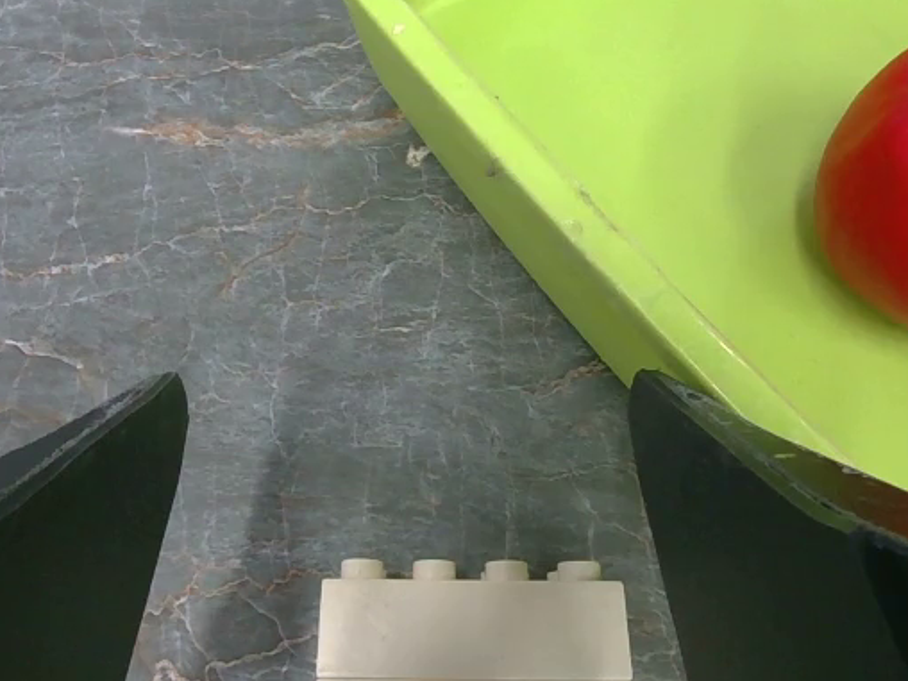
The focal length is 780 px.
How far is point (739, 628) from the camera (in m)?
0.102
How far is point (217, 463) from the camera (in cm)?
20.5
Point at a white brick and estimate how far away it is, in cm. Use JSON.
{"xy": [476, 642], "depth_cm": 15.6}
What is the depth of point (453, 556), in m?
0.194
